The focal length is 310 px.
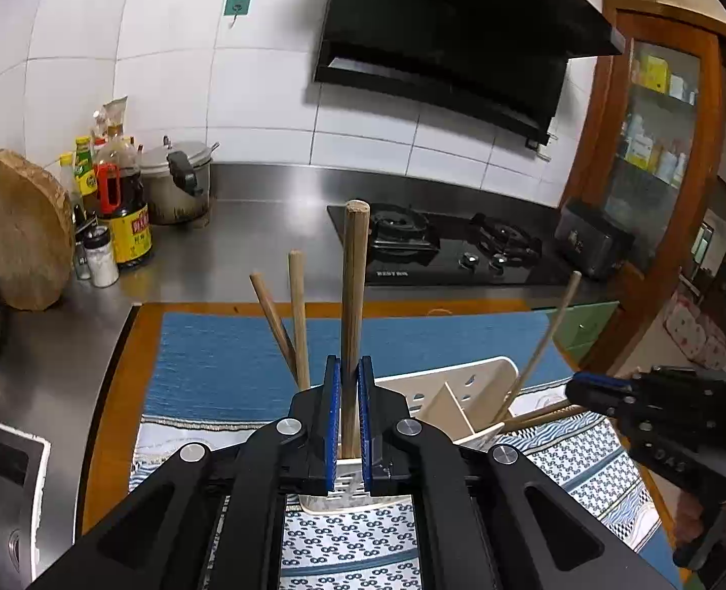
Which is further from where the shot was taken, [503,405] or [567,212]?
[567,212]

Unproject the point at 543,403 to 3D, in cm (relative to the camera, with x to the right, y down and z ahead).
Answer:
(28.2, 16.9, 40.6)

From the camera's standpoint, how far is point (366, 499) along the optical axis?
23.9 cm

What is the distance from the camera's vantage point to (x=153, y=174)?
0.56 meters

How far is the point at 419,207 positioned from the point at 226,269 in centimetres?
72.3

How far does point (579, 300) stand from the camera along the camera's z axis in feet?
2.77

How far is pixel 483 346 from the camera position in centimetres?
48.2

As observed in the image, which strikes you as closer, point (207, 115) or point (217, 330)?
point (217, 330)

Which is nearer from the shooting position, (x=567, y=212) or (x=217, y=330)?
(x=217, y=330)

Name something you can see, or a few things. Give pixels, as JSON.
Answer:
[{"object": "thick wooden handle", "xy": [354, 283]}]

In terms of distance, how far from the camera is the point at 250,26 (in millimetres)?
584

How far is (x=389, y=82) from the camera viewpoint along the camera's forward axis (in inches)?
29.51

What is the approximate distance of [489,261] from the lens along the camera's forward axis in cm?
85.2

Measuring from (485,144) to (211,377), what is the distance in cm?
112.9

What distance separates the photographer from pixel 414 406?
26.4cm

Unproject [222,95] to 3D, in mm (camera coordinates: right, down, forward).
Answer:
(-397, -569, 694)

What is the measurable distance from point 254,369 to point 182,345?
0.11 metres

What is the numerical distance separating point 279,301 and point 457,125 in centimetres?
86.1
